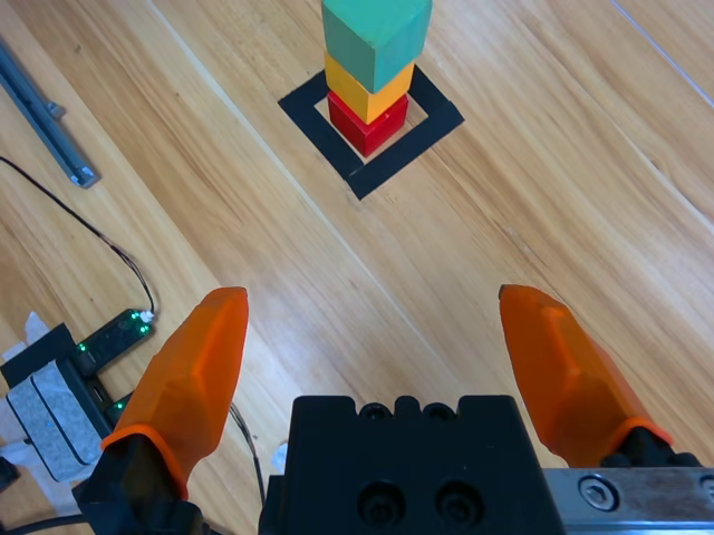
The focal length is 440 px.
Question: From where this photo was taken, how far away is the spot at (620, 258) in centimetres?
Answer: 31.8

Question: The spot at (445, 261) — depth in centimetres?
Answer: 32.0

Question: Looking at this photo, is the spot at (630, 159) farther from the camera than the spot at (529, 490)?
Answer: yep

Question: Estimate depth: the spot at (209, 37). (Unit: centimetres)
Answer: 34.5

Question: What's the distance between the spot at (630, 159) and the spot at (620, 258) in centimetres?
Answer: 7.6

